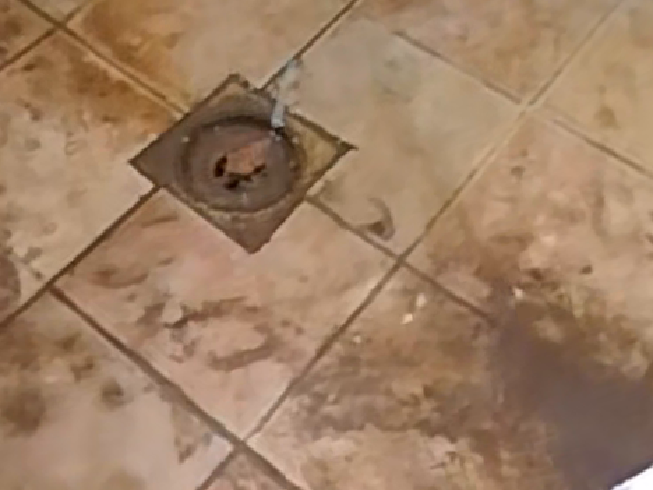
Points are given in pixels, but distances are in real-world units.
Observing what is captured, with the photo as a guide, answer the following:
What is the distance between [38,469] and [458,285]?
0.26 m

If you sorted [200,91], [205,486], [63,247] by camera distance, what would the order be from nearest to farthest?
1. [205,486]
2. [63,247]
3. [200,91]

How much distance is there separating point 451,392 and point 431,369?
0.02 meters

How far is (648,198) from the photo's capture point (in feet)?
2.03

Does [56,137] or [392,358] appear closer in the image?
[392,358]

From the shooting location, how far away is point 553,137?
637 millimetres

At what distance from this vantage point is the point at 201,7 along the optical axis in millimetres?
682

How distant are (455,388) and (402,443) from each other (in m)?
0.04

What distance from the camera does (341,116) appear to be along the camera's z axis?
0.64 metres

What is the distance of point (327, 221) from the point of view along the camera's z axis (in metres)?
0.60

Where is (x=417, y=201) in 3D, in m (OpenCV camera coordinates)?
(0.056, -0.028, 0.612)

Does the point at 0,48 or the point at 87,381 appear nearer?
the point at 87,381

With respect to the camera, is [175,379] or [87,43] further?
[87,43]

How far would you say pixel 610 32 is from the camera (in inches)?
26.93

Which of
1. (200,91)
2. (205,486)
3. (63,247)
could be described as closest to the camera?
(205,486)

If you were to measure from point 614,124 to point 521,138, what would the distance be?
0.06m

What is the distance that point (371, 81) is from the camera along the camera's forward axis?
0.66m

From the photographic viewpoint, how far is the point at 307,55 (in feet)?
2.20

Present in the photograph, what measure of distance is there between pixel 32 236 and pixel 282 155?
0.554ft

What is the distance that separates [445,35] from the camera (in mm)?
679

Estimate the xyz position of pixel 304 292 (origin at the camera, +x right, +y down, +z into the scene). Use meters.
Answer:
(-0.013, 0.027, 0.576)

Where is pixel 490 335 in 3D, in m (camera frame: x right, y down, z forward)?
(0.092, 0.051, 0.570)

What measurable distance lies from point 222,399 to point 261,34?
268 mm
